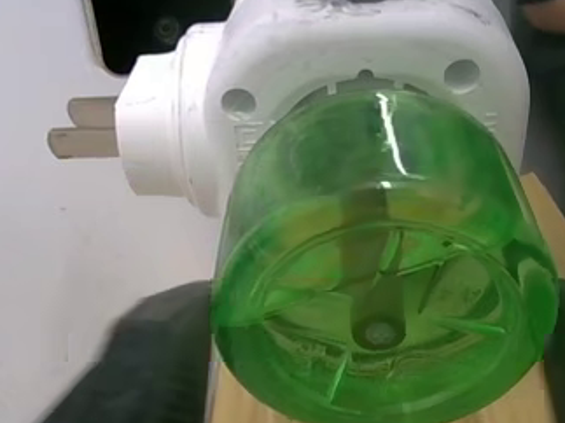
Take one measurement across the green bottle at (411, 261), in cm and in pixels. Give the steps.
Real size ≈ 4.2 cm
Edges: (219, 261), (550, 261)
Apparent size = 550 - 219 = 331 px
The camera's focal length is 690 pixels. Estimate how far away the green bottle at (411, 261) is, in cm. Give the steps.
Depth = focal length * real size / apparent size = 690 * 4.2 / 331 = 8.8 cm
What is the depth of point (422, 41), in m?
0.107
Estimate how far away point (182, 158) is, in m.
0.123
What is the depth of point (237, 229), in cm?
9.2
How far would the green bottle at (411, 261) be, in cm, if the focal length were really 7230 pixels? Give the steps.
Depth = focal length * real size / apparent size = 7230 * 4.2 / 331 = 91.7 cm
